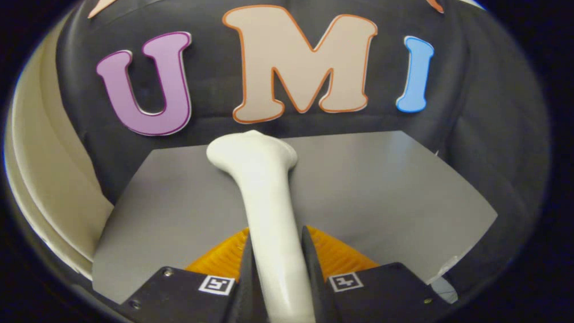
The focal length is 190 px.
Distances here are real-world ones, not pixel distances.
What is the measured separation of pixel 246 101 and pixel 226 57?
0.120 metres

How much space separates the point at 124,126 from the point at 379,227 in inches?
24.49

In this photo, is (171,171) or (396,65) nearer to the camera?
(171,171)

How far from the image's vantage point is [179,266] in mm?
115

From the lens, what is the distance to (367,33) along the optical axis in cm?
31.8

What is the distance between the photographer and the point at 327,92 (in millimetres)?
413

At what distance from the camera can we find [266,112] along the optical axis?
0.414 m

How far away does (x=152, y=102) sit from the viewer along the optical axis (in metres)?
0.345

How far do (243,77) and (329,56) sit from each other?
202mm

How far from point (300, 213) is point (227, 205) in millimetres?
77

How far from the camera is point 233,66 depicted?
1.074 feet

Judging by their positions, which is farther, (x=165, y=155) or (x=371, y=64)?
(x=371, y=64)

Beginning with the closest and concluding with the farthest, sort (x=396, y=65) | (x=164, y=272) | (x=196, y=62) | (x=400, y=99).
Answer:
(x=164, y=272)
(x=196, y=62)
(x=396, y=65)
(x=400, y=99)

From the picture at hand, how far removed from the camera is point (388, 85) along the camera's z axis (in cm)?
42.8

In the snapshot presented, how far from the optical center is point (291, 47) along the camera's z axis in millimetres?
321

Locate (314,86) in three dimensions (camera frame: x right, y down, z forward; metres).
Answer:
(0.065, -0.197, 0.396)

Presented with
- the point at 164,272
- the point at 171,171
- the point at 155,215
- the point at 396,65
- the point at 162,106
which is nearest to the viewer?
the point at 164,272

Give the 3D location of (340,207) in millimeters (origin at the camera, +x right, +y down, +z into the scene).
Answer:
(57, 56, 187)

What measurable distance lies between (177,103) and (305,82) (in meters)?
0.300

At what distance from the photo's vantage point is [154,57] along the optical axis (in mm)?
257

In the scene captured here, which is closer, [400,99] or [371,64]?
[371,64]

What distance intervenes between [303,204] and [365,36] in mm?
453

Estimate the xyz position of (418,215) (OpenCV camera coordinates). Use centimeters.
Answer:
(15.2, 7.2, 16.9)
